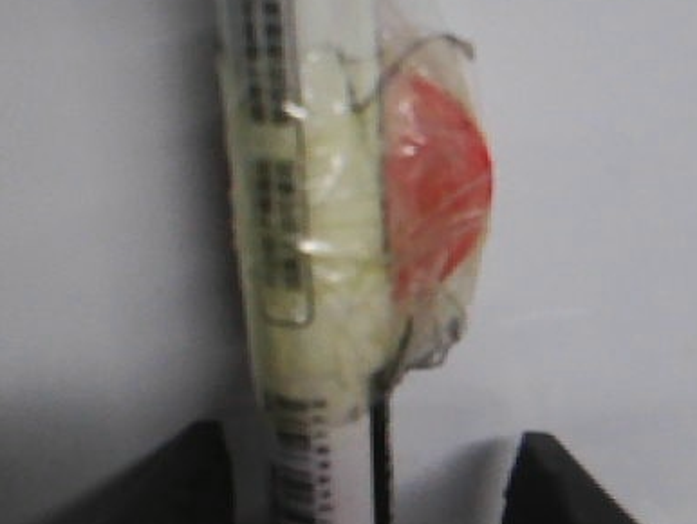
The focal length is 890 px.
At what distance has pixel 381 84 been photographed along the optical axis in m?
0.088

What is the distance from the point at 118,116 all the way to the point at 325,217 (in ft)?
0.108

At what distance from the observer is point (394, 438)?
0.126 meters

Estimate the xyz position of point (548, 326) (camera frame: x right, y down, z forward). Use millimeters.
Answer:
(28, 9, 125)

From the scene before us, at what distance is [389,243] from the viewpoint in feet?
0.301

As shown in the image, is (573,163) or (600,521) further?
(573,163)

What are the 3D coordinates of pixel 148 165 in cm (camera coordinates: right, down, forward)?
(-2.4, -1.1, 10.6)

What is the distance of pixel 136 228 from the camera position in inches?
4.28

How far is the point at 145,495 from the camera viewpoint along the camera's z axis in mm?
93

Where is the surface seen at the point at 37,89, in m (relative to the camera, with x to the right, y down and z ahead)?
(-0.035, -0.019, 0.100)

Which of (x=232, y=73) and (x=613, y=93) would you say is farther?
(x=613, y=93)

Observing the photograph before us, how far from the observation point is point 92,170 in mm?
104

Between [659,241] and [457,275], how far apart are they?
0.119ft

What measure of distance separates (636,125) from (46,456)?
8.8cm

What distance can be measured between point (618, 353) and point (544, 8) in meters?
0.051

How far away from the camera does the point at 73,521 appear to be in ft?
0.398

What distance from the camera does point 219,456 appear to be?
104 millimetres

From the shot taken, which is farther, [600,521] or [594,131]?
[594,131]

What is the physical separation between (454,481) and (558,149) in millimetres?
51

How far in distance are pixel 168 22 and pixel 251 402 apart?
0.166 feet

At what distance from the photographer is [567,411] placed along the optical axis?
13.0 centimetres

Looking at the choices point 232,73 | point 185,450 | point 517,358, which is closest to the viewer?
point 232,73

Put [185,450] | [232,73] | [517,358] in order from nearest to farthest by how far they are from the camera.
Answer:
[232,73] < [185,450] < [517,358]
